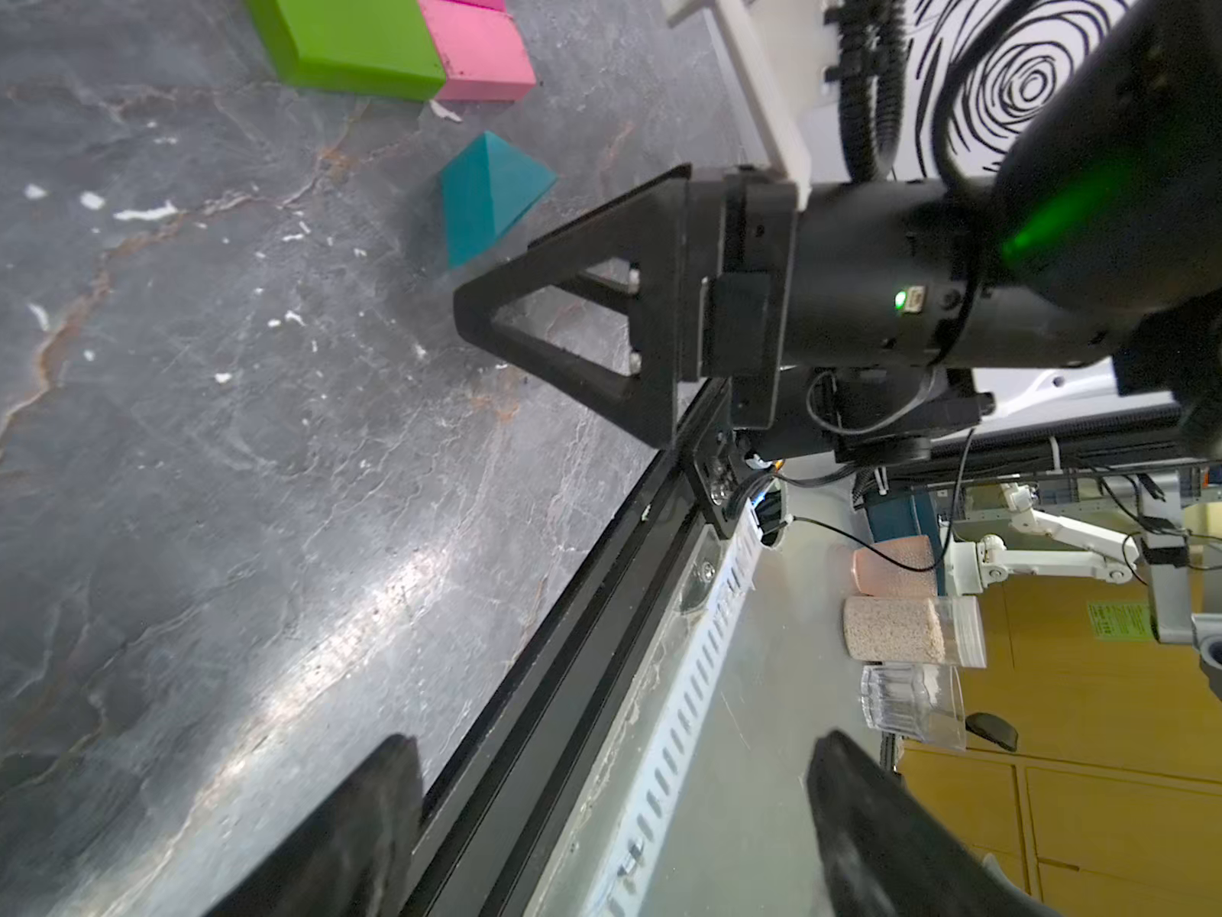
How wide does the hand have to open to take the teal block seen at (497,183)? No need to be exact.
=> About 4 centimetres, judging by the image.
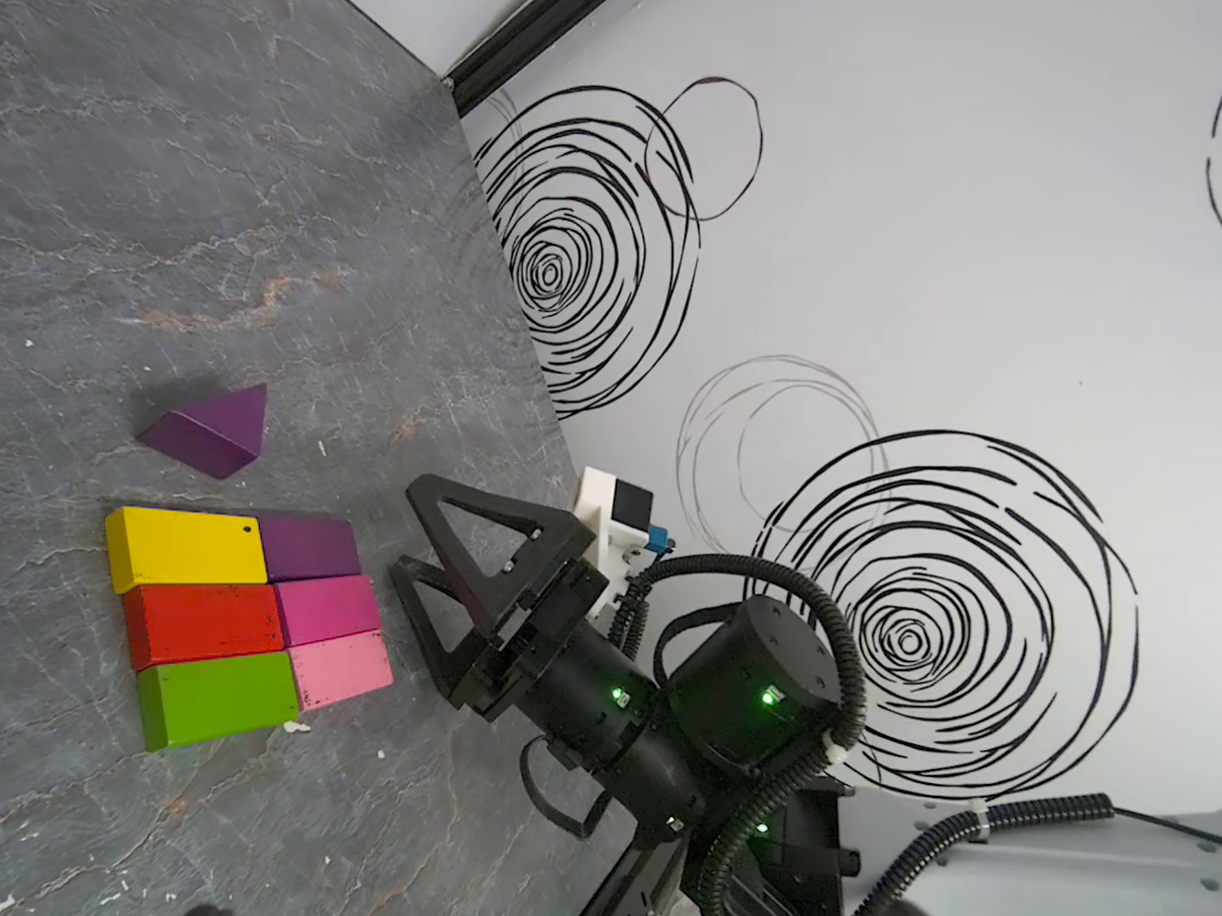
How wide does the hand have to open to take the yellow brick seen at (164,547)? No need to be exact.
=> About 3 centimetres, judging by the image.
